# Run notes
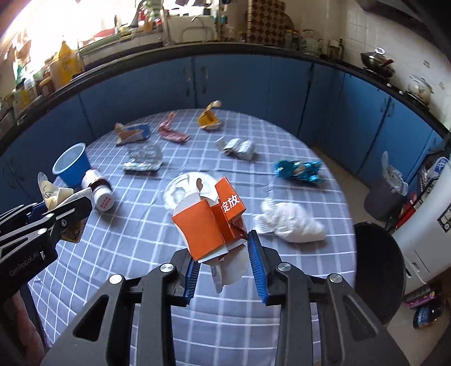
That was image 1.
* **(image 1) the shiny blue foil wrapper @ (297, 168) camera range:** 23.1 centimeters
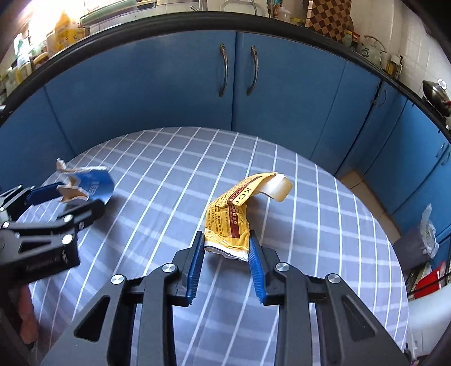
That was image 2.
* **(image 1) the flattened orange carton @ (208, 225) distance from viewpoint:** 9.4 centimeters
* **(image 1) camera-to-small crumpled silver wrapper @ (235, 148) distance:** 27.8 centimeters
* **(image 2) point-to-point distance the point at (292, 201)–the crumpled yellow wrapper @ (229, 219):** 8.1 centimeters
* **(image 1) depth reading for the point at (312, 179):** 23.5 centimeters
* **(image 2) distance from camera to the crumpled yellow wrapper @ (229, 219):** 11.6 centimeters
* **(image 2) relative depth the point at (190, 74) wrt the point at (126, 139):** 4.4 centimeters
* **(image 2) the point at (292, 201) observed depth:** 16.4 centimeters
